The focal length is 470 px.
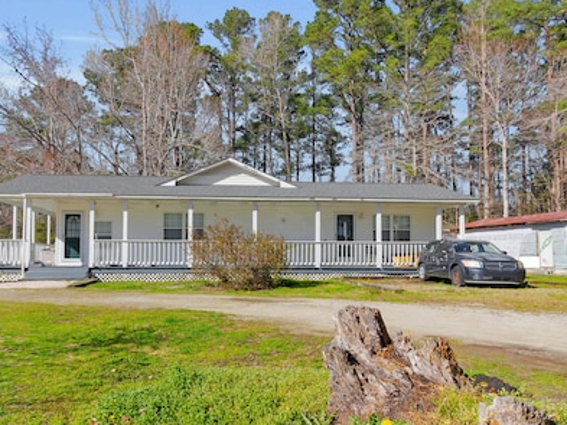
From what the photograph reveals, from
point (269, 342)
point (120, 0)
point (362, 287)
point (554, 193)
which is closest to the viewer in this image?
point (269, 342)

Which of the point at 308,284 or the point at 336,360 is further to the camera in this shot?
the point at 308,284

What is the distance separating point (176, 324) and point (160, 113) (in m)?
23.4

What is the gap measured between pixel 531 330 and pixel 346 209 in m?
12.8

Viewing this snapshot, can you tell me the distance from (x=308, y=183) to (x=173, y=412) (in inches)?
774

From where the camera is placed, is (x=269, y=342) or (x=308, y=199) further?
(x=308, y=199)

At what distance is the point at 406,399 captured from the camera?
11.0 feet

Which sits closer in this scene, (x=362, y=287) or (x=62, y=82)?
(x=362, y=287)

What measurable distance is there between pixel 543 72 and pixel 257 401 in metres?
35.7

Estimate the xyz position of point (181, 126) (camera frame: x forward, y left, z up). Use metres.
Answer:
(29.81, 6.54, 5.46)

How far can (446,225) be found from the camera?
32540 millimetres

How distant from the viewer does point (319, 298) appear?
40.8 ft

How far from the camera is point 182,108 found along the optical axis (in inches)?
1171

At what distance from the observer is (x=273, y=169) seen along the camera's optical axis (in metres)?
41.0

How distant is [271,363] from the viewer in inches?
220

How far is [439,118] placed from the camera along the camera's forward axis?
1490 inches

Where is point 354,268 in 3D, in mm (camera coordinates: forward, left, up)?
(19091, -2715, -2247)

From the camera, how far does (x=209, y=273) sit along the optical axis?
15162 millimetres

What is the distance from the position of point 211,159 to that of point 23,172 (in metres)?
11.8

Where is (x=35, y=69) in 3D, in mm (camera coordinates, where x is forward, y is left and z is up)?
(27534, 14974, 8624)

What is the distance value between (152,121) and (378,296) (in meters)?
20.7

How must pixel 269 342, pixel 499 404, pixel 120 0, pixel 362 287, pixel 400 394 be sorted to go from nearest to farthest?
1. pixel 499 404
2. pixel 400 394
3. pixel 269 342
4. pixel 362 287
5. pixel 120 0

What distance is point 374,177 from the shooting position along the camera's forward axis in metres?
38.3
